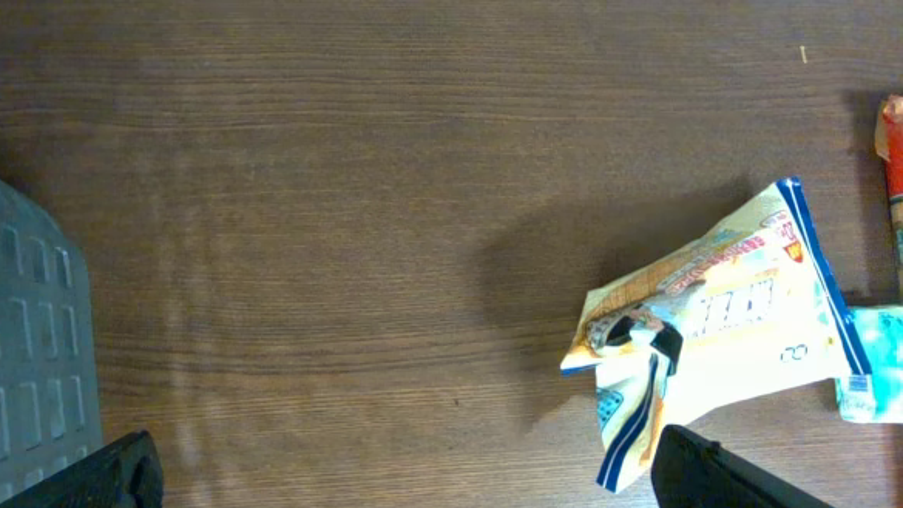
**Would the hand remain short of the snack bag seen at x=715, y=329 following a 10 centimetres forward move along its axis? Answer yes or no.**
yes

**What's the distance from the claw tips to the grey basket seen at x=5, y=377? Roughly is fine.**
I estimate 21 centimetres.

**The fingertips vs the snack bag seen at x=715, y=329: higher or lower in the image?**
The fingertips are lower in the image.

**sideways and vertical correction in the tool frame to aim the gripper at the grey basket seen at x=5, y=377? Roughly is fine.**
It's 17 centimetres left and 6 centimetres down.

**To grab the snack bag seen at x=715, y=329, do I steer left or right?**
Going by the photo, right.

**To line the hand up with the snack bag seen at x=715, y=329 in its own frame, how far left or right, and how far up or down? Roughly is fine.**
The gripper should go 18 centimetres right and 9 centimetres down.

